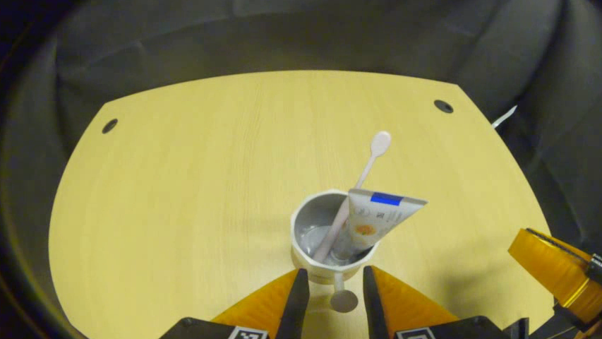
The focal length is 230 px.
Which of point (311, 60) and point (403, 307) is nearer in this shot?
point (403, 307)

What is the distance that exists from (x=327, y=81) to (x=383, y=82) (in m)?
0.160

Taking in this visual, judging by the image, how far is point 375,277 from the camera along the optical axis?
12.2 centimetres

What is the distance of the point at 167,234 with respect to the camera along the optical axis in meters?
0.308

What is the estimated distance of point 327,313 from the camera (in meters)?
0.230

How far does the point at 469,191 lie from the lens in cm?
34.0

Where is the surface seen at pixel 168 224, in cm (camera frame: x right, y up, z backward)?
(-22.6, -9.8, -32.1)

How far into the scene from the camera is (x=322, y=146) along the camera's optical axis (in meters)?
0.416

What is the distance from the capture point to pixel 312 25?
1.624 feet

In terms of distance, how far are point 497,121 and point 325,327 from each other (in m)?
1.014

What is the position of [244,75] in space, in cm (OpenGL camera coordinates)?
(-17.5, 31.1, -59.9)

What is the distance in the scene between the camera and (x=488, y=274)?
23.6 cm

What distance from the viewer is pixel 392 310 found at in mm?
83

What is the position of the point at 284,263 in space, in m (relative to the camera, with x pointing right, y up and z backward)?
(-0.027, -0.143, -0.281)

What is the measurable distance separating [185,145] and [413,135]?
1.583 ft

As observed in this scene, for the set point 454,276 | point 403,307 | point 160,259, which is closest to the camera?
point 403,307

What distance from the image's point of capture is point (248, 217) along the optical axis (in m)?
0.329

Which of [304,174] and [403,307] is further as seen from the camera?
[304,174]

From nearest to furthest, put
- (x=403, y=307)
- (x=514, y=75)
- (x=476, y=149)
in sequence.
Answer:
(x=403, y=307)
(x=476, y=149)
(x=514, y=75)

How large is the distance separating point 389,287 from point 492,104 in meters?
0.933

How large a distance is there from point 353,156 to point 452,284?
0.302m

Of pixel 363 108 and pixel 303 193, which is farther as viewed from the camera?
pixel 363 108

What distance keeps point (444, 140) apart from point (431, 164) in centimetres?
10.2
